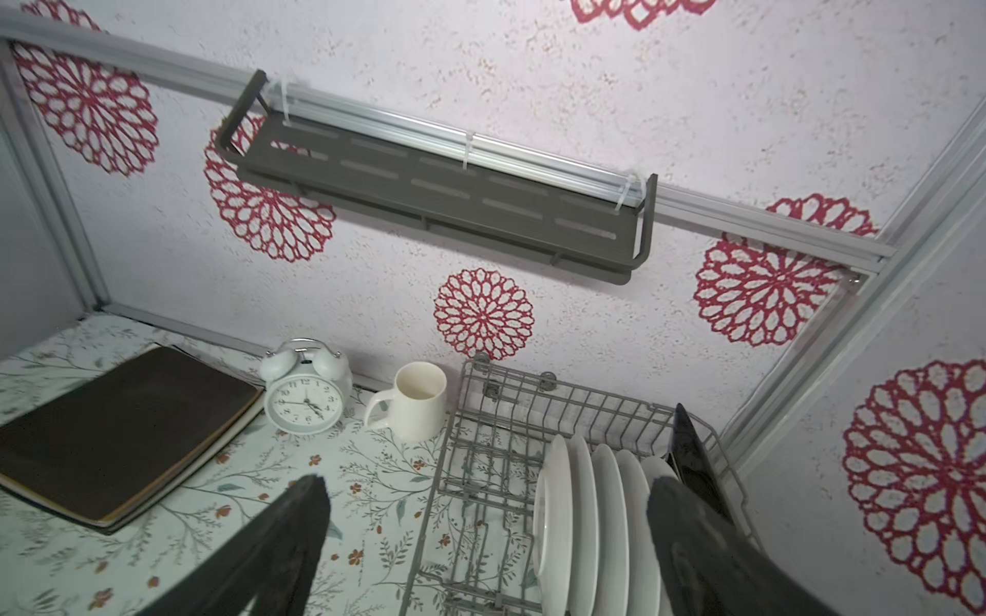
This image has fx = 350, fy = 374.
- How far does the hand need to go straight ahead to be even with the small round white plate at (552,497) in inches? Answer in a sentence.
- The fingertips would draw even with the small round white plate at (552,497) after a forward move of 7.0in.
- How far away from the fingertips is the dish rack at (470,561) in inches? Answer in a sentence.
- The gap from the gripper tips to the dish rack at (470,561) is around 16.5in.
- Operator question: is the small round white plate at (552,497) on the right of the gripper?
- yes
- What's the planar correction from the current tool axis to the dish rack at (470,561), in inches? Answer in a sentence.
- Aligning the claw with the dish rack at (470,561) in the tool frame takes 1.0in to the left and 14.7in down.
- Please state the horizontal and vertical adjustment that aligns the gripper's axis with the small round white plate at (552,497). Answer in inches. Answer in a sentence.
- Aligning the claw with the small round white plate at (552,497) in the gripper frame takes 2.6in to the right and 9.7in down.
